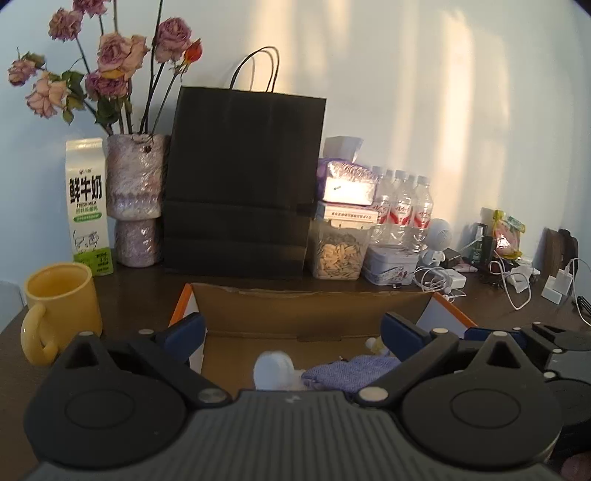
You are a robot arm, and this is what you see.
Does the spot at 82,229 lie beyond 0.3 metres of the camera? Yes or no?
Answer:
Yes
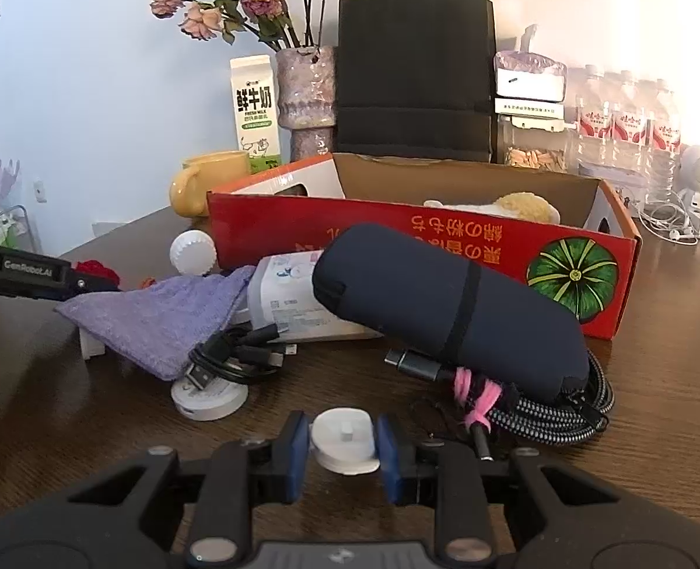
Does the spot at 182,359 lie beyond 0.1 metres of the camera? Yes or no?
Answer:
Yes
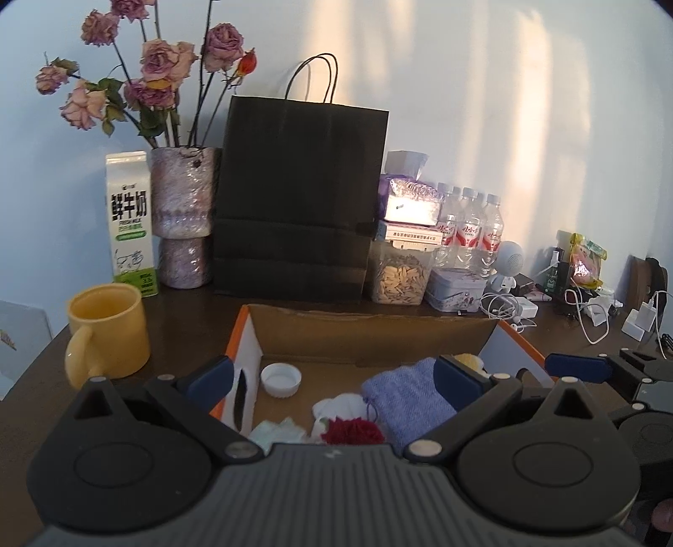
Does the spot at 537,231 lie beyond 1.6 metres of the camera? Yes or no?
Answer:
No
